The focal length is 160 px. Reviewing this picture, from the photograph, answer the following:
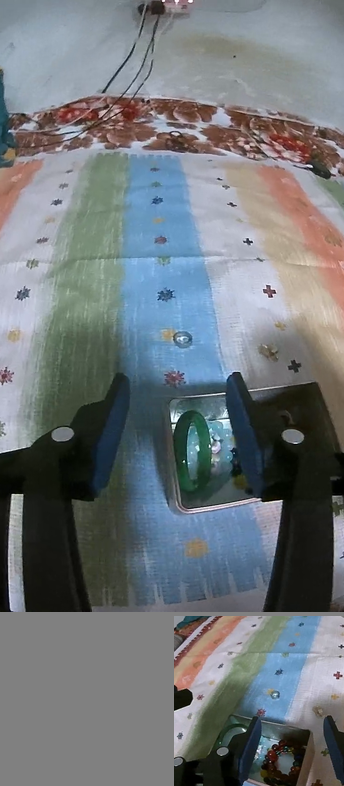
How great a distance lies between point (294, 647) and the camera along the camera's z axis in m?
0.424

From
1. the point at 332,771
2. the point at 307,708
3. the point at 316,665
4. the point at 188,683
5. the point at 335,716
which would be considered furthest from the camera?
the point at 188,683

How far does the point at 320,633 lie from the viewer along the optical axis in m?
0.423

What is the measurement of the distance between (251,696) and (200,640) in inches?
18.54

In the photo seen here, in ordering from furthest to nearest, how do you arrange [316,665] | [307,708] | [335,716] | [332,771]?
1. [316,665]
2. [307,708]
3. [335,716]
4. [332,771]

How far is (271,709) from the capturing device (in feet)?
1.087

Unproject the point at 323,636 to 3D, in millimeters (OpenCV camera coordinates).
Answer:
(184, -186, 411)

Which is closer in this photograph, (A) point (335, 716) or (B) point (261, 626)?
(A) point (335, 716)

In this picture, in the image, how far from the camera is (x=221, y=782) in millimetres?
66

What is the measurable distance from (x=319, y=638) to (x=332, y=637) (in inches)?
1.57

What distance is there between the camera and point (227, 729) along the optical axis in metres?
0.265

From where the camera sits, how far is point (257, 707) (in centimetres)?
34.5

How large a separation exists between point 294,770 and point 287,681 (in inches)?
7.85

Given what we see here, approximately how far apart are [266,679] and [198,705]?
19.1cm

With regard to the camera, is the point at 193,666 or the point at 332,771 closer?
the point at 332,771

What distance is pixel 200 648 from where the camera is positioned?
61.3 centimetres

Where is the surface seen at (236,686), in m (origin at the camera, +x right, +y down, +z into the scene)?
(-0.057, -0.034, 0.401)

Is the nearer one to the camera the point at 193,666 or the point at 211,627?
the point at 193,666

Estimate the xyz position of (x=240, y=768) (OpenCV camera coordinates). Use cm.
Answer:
(-1.1, 3.5, 7.9)

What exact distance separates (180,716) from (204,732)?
113 millimetres

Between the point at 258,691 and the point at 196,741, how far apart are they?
0.185 m

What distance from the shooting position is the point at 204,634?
69.0 centimetres

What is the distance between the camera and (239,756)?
8.5 cm
